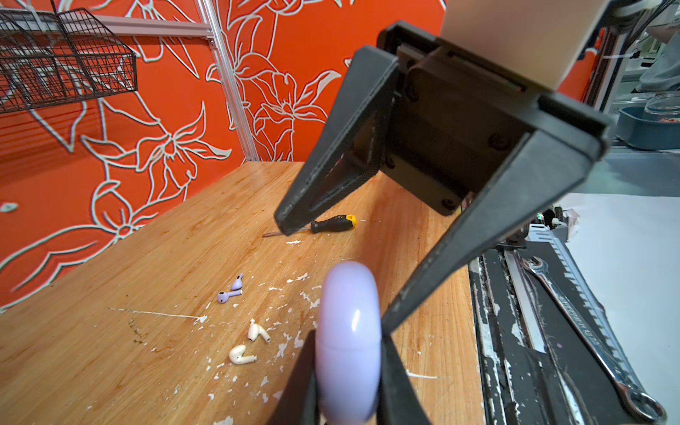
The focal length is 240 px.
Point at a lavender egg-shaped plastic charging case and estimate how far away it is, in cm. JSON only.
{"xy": [348, 332], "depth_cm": 6.8}
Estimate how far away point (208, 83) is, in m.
0.763
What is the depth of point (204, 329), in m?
0.317
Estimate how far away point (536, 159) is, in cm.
7.7
